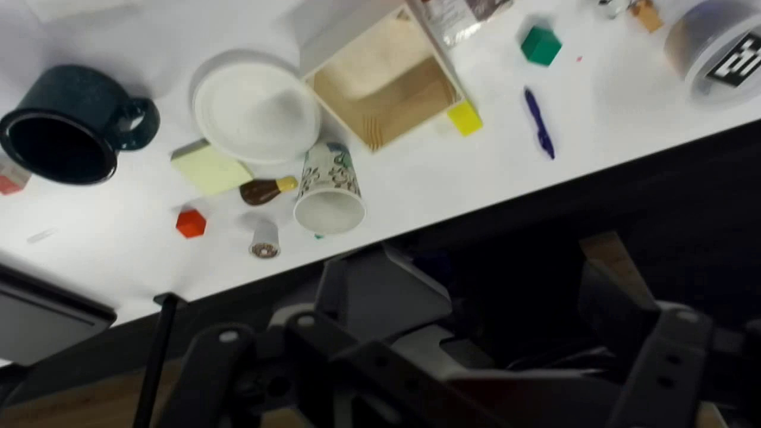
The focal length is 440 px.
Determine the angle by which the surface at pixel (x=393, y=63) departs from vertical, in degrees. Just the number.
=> 89
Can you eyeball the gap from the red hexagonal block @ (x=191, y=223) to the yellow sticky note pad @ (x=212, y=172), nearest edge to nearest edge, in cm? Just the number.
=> 5.4
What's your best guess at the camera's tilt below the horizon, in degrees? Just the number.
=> 39
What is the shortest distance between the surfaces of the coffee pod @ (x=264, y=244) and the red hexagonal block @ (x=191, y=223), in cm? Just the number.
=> 7.1
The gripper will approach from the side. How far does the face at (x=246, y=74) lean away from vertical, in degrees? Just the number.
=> 79
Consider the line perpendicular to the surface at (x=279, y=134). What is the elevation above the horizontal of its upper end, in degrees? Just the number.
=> 79
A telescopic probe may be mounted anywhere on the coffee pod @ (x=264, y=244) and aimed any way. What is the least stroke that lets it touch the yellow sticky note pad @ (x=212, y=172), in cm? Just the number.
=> 7.9
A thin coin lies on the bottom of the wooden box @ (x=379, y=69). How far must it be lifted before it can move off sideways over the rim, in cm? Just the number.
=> 5.8
